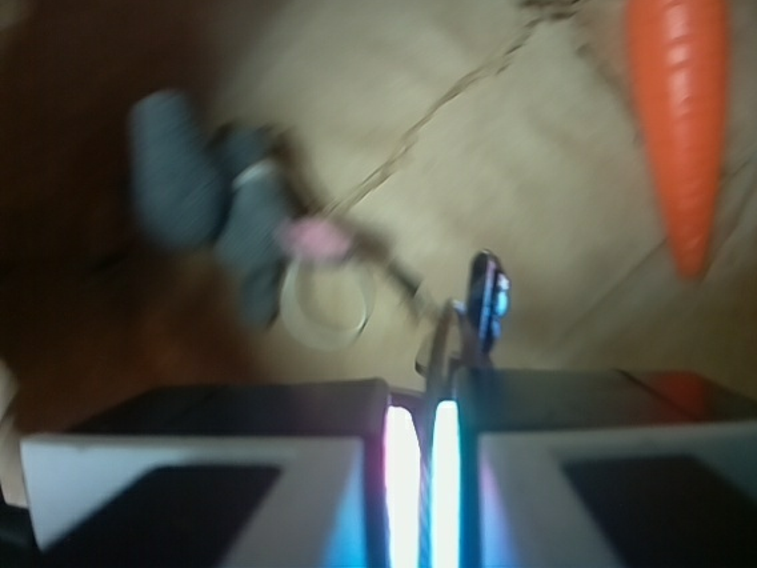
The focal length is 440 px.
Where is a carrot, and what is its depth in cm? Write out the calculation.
Position in the image: (680, 103)
Edges: (632, 102), (727, 102)
Apparent size = 727 - 632 = 95 px
Real size ≈ 2.7 cm
Distance from the camera = focal length · real size / apparent size = 440 · 2.7 / 95 = 12.5 cm
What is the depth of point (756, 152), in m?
0.13
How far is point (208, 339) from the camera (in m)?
0.18
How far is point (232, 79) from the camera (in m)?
0.18
